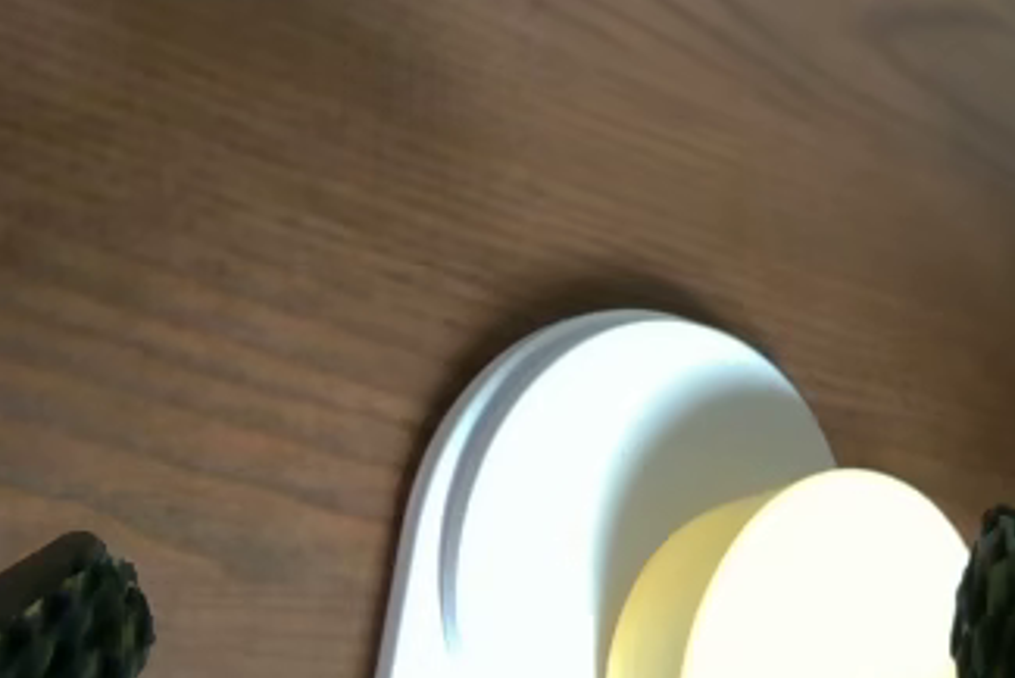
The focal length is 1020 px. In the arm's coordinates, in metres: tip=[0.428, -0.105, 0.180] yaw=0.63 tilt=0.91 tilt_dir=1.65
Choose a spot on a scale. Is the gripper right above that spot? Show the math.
Scale: pixel (544, 445)
Where the gripper would land: (118, 544)
Gap right in the picture ≈ 0.098 m
Gap up in the picture ≈ 0.025 m
Picture right, in the arm's axes = (cos(yaw), sin(yaw)) = (cos(0.63), sin(0.63)) = (0.808, 0.589)
Picture up, in the arm's axes = (-sin(yaw), cos(yaw)) = (-0.589, 0.808)
Move = gap right * picture right + gap up * picture up = 0.098 * (0.808, 0.589) + 0.025 * (-0.589, 0.808) = (0.064, 0.078) m
New position = tip + move = (0.428, -0.105) + (0.064, 0.078) = (0.492, -0.027) m
Distance to move = sqrt(0.064^2 + 0.078^2) = 0.101 m
Lined up (within 0.02 m)? 0.101 >= 0.02, so no
